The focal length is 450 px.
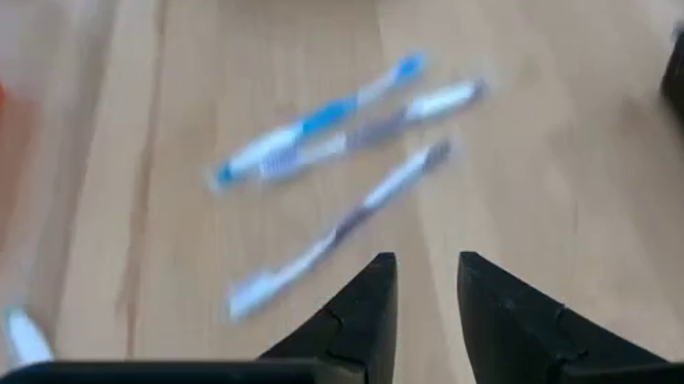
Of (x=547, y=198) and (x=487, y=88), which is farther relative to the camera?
(x=487, y=88)

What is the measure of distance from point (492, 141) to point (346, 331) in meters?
0.29

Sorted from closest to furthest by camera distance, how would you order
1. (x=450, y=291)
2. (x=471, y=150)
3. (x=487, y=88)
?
(x=450, y=291)
(x=471, y=150)
(x=487, y=88)

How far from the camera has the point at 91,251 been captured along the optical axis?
12.12 inches

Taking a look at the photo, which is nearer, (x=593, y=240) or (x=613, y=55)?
(x=593, y=240)

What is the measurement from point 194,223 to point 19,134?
17.0 cm

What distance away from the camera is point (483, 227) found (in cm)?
29.0

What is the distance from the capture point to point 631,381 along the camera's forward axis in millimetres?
40

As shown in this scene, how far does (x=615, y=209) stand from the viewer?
11.28 inches

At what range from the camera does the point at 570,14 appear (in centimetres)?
38.0

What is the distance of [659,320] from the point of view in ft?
0.82

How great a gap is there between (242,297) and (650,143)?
12.16 inches

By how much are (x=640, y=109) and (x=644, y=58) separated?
0.189ft

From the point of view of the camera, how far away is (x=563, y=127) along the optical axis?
1.060 ft

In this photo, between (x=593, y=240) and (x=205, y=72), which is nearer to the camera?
(x=593, y=240)

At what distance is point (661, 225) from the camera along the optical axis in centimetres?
27.8

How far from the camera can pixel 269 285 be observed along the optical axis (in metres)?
0.28

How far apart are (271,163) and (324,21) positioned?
6.01 inches

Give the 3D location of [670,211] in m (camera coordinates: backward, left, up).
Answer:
(-0.282, -0.225, -0.013)

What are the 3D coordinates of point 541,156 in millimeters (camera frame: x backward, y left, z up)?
(-312, -146, 26)

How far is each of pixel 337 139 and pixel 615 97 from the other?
0.22 m

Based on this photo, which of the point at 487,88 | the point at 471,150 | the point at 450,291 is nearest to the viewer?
the point at 450,291

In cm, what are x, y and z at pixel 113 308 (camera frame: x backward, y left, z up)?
(-28.7, 14.1, -7.3)
